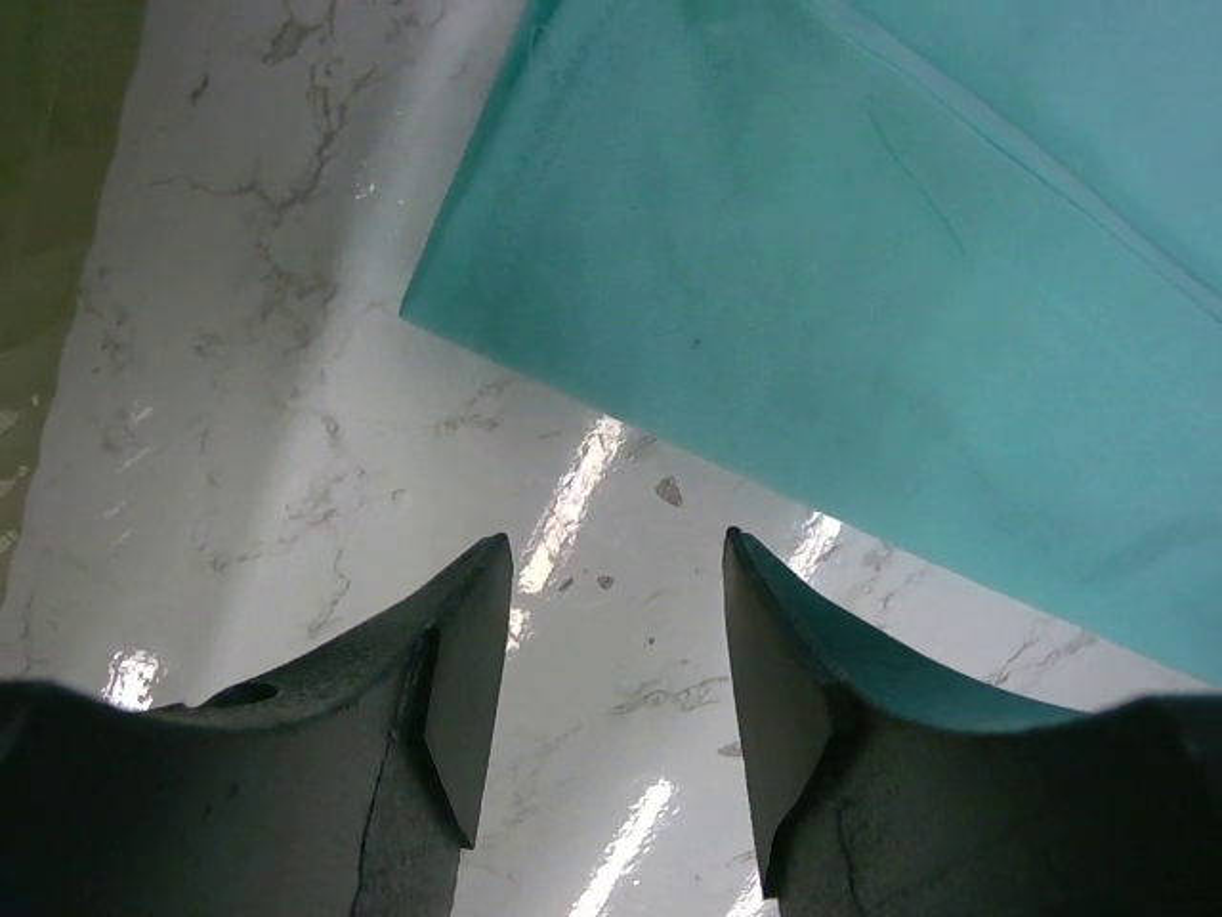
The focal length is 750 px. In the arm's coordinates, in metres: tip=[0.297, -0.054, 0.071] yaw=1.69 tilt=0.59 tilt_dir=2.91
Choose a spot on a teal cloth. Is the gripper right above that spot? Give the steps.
Teal cloth: at (884, 253)
Where the gripper would land: (564, 458)
Gap right in the picture ~ 0.090 m
Gap up in the picture ~ 0.054 m
Picture right, in the arm's axes = (cos(yaw), sin(yaw)) = (cos(1.69), sin(1.69)) = (-0.119, 0.993)
Picture up, in the arm's axes = (-sin(yaw), cos(yaw)) = (-0.993, -0.119)
Move = gap right * picture right + gap up * picture up = 0.090 * (-0.119, 0.993) + 0.054 * (-0.993, -0.119) = (-0.064, 0.083) m
Target = tip + move = (0.297, -0.054) + (-0.064, 0.083) = (0.233, 0.029) m
Distance to move = sqrt((-0.064)**2 + 0.083**2) = 0.105 m
Lined up (within 0.02 m)? 0.105 >= 0.02, so no
